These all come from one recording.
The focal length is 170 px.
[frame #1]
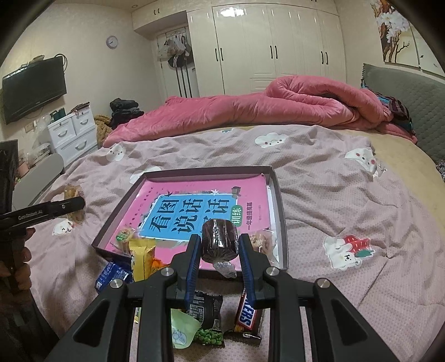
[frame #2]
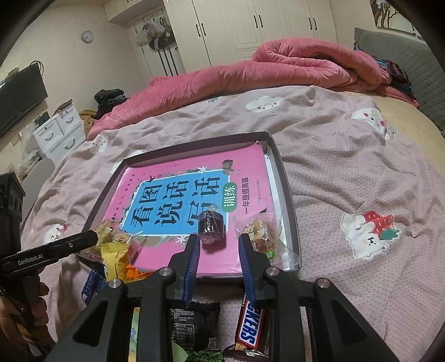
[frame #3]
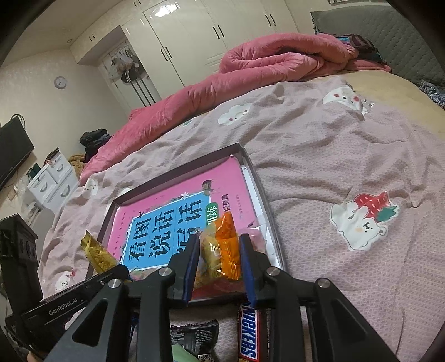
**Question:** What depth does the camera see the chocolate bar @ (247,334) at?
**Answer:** 104 millimetres.

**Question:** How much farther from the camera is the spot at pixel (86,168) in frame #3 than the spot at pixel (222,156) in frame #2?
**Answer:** 367 millimetres.

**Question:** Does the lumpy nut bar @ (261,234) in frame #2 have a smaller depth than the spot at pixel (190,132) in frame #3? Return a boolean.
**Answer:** True

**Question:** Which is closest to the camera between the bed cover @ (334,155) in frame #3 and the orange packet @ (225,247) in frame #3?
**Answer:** The orange packet.

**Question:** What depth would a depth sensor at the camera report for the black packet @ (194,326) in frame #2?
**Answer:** 109 millimetres.

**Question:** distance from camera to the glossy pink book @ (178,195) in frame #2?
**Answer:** 248 millimetres.

